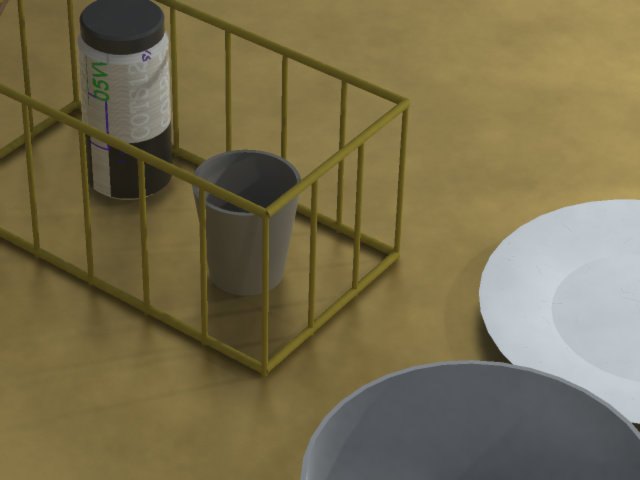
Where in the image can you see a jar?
(125,93)

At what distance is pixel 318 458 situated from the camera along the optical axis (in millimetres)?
1087

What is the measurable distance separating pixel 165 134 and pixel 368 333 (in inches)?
8.71

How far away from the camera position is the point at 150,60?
1.355 m

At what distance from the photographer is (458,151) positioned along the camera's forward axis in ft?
4.882

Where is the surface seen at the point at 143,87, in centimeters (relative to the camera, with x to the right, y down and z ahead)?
(-12.5, -10.8, 136.5)

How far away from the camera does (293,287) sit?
135.6 cm

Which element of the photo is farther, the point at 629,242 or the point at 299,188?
the point at 629,242

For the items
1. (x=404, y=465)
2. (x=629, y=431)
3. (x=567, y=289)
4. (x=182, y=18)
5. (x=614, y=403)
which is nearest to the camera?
(x=629, y=431)

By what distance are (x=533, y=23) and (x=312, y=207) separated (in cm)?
46.0

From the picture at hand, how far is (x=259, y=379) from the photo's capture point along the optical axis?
1.281m

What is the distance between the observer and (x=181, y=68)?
1569 millimetres

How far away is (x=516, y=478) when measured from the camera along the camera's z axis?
1173 mm

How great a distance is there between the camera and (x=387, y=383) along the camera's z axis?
43.94 inches

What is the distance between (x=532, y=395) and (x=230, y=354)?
9.65 inches

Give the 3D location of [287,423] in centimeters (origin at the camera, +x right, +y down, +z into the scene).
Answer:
(-2.1, 11.9, 124.9)

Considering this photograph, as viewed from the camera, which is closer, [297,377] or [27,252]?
[297,377]

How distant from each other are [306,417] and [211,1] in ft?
1.695
